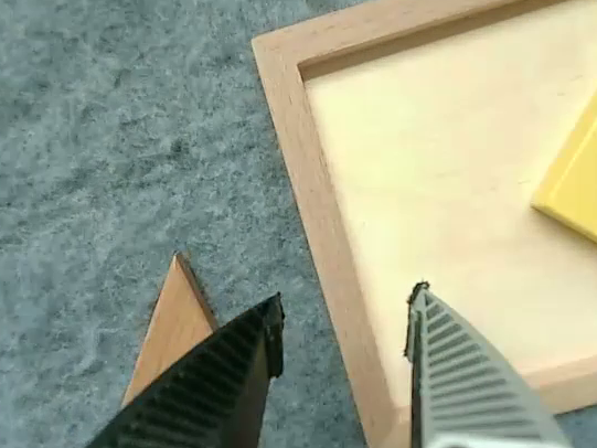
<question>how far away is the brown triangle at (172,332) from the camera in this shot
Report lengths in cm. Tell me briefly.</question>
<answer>From the lens, the brown triangle at (172,332) is about 14 centimetres away.</answer>
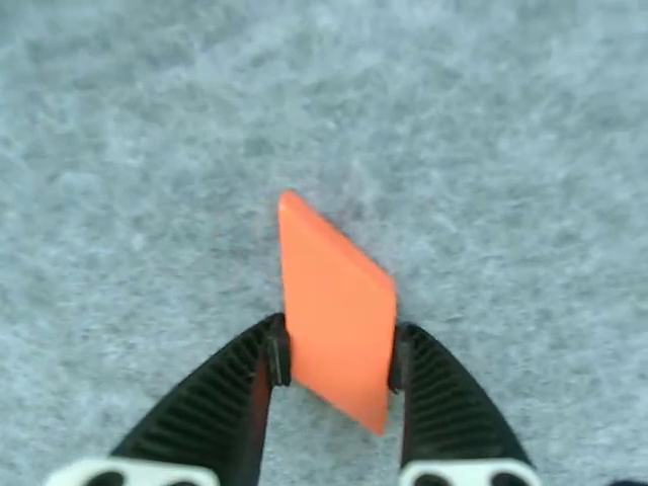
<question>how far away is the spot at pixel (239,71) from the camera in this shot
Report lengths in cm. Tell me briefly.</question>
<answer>From the lens, the spot at pixel (239,71) is about 10 centimetres away.</answer>
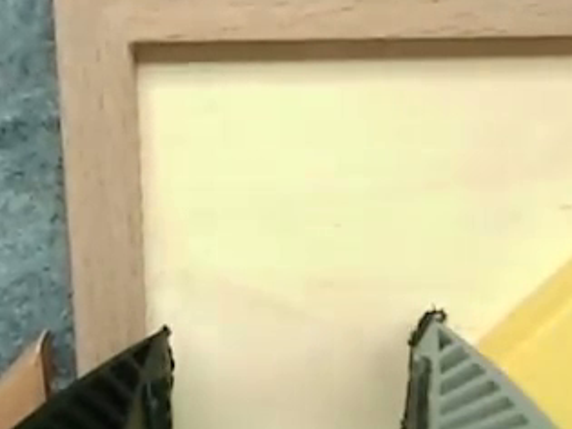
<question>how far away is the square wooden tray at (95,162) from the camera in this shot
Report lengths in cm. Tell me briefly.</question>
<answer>From the lens, the square wooden tray at (95,162) is about 12 centimetres away.</answer>
